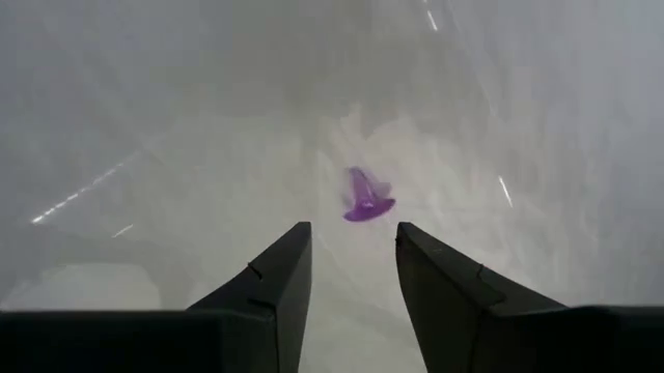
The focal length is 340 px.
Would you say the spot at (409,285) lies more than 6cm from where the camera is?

yes

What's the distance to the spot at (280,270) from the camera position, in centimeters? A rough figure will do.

7cm

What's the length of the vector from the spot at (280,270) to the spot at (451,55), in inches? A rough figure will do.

4in

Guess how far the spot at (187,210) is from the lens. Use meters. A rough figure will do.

0.17m

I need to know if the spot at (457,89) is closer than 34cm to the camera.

yes

